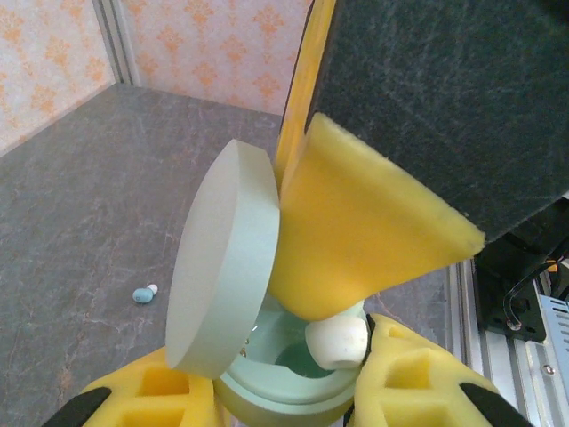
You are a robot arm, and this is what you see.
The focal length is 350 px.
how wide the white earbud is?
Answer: approx. 1.4 cm
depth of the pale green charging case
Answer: approx. 6.6 cm
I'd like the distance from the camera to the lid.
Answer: approx. 5.4 cm
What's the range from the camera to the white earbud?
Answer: approx. 7.0 cm
